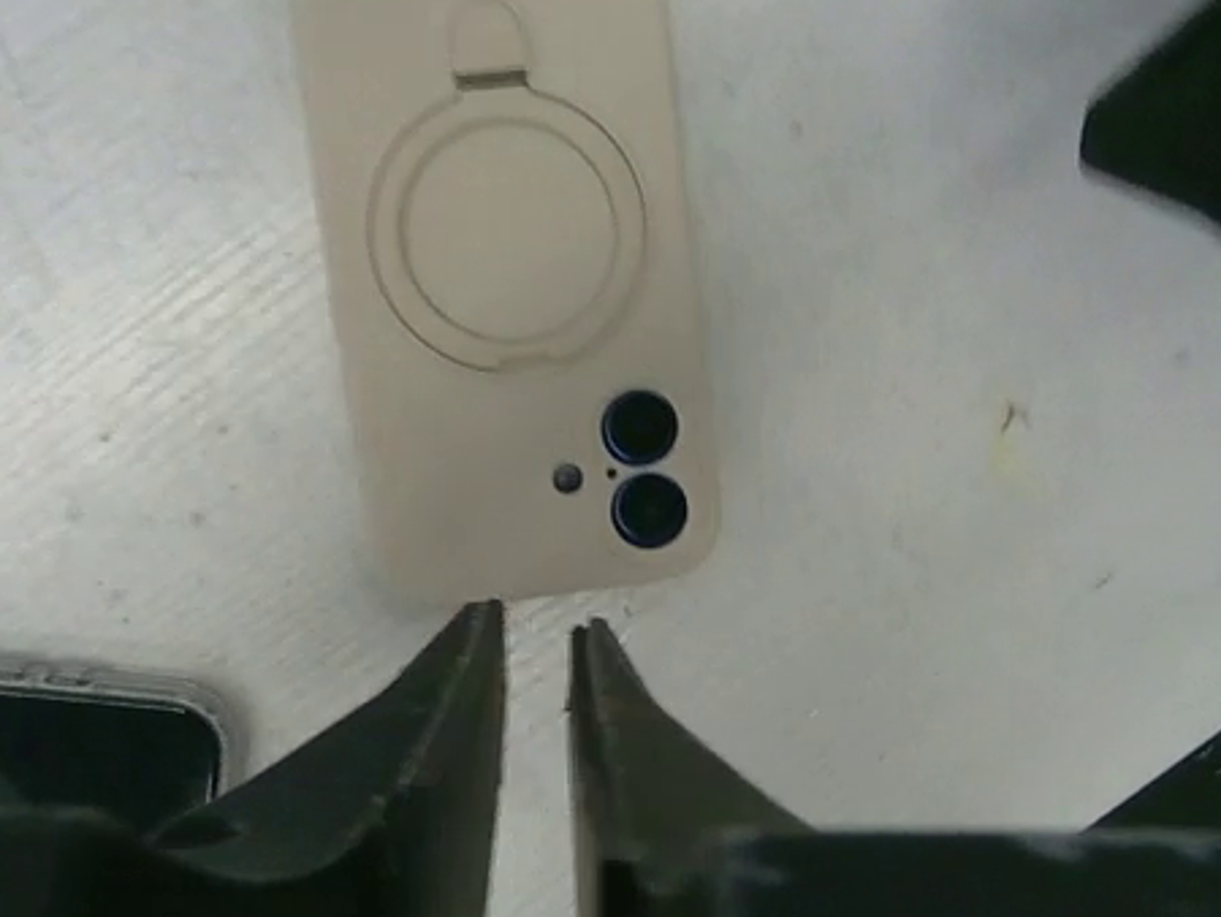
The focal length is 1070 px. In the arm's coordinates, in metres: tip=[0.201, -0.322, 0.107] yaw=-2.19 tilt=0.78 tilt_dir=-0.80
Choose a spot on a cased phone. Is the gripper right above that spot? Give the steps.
Cased phone: pixel (481, 39)
Spot straight below the gripper: (482, 544)
Error right in the picture ≈ 0.000 m
Error up in the picture ≈ 0.107 m
Picture right, in the arm's axes = (cos(yaw), sin(yaw)) = (cos(-2.19), sin(-2.19)) = (-0.580, -0.814)
Picture up, in the arm's axes = (-sin(yaw), cos(yaw)) = (0.814, -0.580)
Move = error right · picture right + error up · picture up = 0.000 · (-0.580, -0.814) + 0.107 · (0.814, -0.580) = (0.087, -0.062) m
New position = tip + move = (0.201, -0.322) + (0.087, -0.062) = (0.288, -0.384) m
Length of the move = √(0.087² + (-0.062)²) = 0.107 m
Lined up (within 0.02 m)? 0.107 ≥ 0.02, so no
